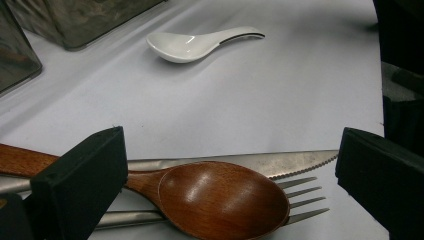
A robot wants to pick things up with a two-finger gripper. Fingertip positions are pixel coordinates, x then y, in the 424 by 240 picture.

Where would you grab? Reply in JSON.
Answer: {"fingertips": [[211, 29], [240, 62]]}

